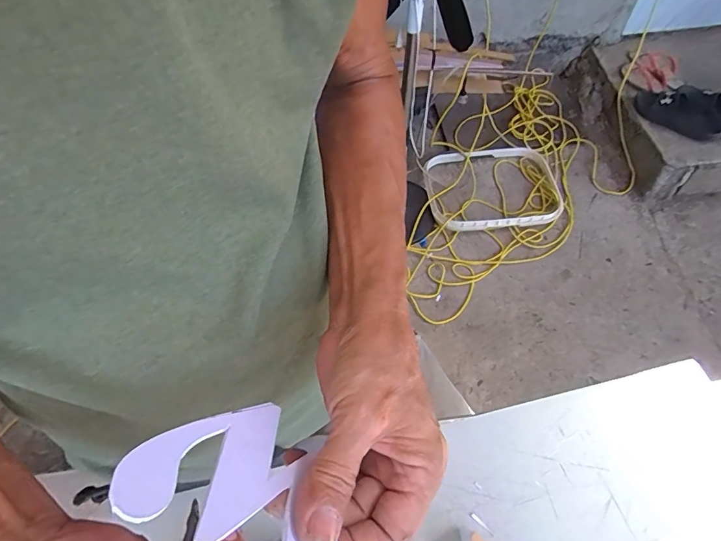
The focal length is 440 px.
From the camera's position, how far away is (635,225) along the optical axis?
4.774ft

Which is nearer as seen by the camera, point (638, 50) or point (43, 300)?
point (43, 300)

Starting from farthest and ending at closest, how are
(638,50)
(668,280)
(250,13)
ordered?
1. (638,50)
2. (668,280)
3. (250,13)

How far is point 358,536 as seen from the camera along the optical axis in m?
0.214

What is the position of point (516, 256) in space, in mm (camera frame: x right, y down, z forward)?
(501, -45, 1412)

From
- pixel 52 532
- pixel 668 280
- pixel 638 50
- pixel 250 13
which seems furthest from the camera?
pixel 638 50

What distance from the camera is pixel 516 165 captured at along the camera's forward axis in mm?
1554

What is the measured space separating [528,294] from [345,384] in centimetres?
124.6

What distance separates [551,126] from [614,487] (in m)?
1.456

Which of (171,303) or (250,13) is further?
(171,303)

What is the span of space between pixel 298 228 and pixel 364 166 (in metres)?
0.065

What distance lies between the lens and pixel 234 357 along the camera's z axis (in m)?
0.269

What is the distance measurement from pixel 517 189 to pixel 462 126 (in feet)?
1.024

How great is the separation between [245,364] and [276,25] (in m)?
0.192

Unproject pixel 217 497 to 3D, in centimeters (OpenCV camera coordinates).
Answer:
(-6.3, 10.0, 19.5)

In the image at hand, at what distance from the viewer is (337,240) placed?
11.81 inches

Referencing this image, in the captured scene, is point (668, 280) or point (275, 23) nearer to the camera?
point (275, 23)

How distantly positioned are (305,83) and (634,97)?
1636 millimetres

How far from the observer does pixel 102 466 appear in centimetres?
35.7

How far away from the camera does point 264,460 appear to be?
222 mm

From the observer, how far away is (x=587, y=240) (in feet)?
4.696

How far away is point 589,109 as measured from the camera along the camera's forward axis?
1613 mm

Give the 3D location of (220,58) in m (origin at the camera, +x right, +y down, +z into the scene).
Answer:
(-0.062, -0.094, 0.195)
